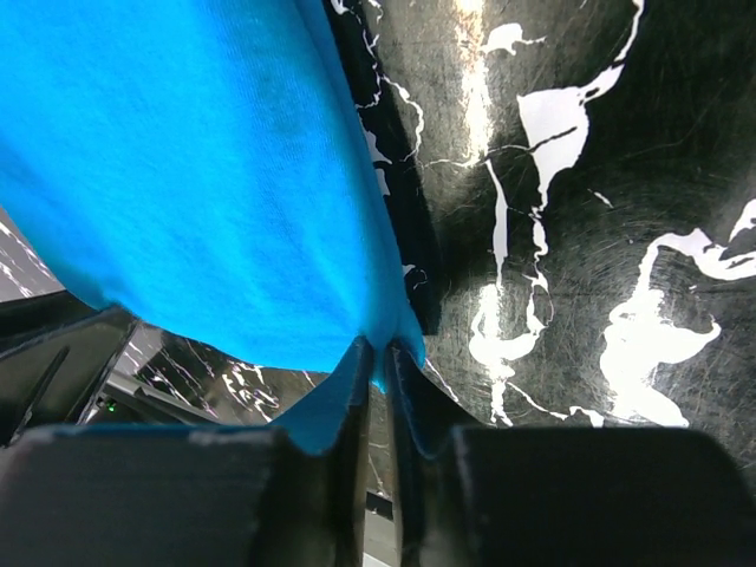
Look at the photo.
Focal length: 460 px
L/R of the blue cloth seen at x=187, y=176 w.r.t. gripper: left
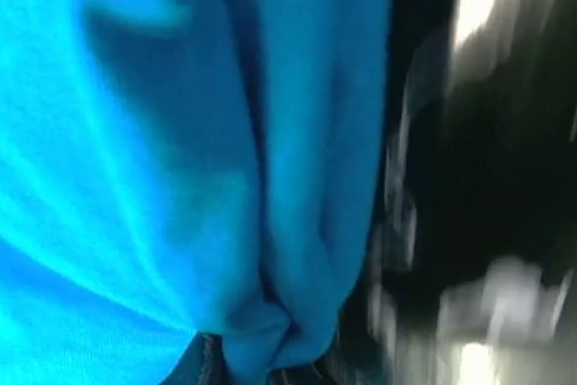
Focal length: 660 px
L/R of the blue cloth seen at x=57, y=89 w.r.t. gripper: left
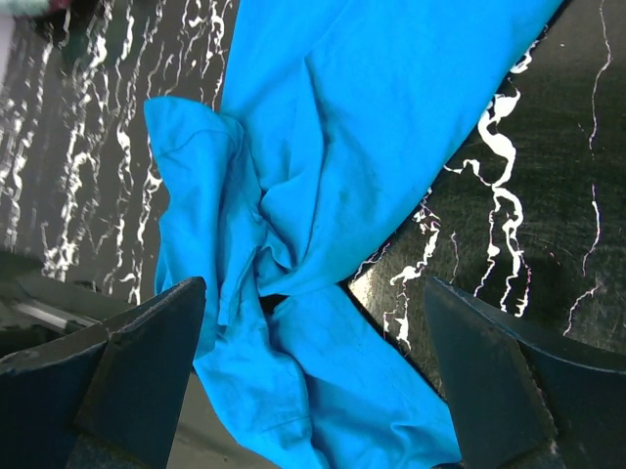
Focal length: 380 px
L/R of the blue cloth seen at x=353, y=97 w.r.t. gripper: right
